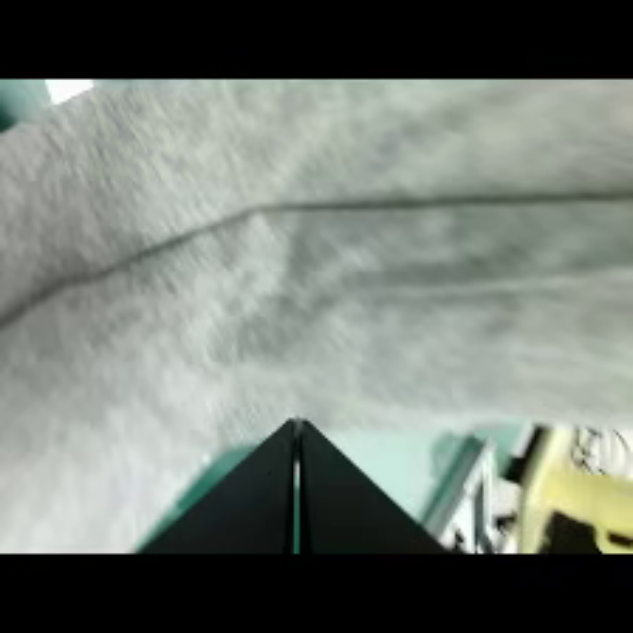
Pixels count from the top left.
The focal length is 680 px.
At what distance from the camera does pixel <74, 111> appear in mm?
About 156mm
